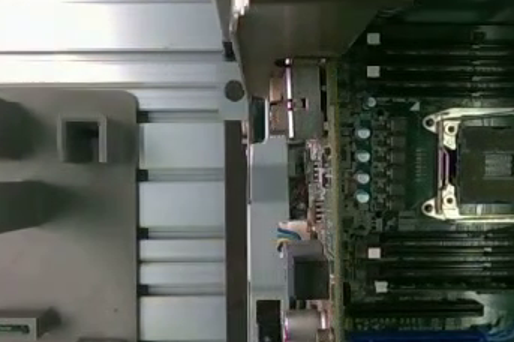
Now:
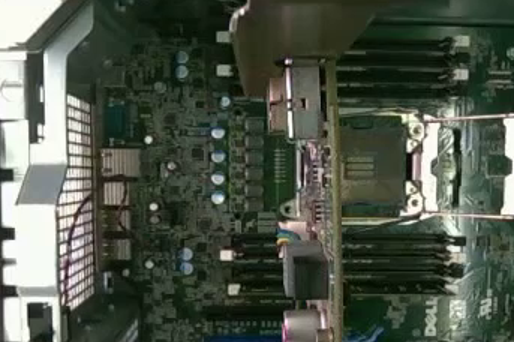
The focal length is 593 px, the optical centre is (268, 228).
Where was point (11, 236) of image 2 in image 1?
[146, 236]
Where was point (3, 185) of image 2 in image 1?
[142, 185]
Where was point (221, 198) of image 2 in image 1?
[366, 197]
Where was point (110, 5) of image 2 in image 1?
hidden
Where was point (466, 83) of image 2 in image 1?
out of view
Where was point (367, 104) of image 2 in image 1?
[507, 104]
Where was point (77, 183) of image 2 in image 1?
hidden
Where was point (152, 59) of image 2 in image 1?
hidden
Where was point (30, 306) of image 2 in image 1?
[259, 303]
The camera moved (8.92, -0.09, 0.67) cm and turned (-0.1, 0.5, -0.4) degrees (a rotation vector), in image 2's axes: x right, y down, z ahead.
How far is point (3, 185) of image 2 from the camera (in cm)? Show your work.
Same point in image 1: (142, 185)
Lens distortion: small
Corrected for the turn = (142, 185) rotated by (0.1, -0.5, 0.4) degrees = (137, 183)
Disparity in x = 137 - 3 = 134 px
Pixels from centre = 137 - 268 = -131 px
Depth = (focal length * move right - pixels from centre * move ahead) / disparity = (593 * 8.92 - (-131) * 0.67) / 134 = (5289.56 - (-87.77)) / 134 = 5377.33 / 134 = 40.1 cm
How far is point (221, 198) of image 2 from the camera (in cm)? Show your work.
Same point in image 1: (366, 197)
Lens distortion: small
Corrected for the turn = (366, 197) rotated by (0.1, -0.5, 0.4) degrees = (361, 197)
Disparity in x = 361 - 221 = 140 px
Pixels from centre = 361 - 268 = 93 px
Depth = (focal length * move right - pixels from centre * move ahead) / disparity = (593 * 8.92 - 93 * 0.67) / 140 = (5289.56 - 62.31) / 140 = 5227.25 / 140 = 37.3 cm
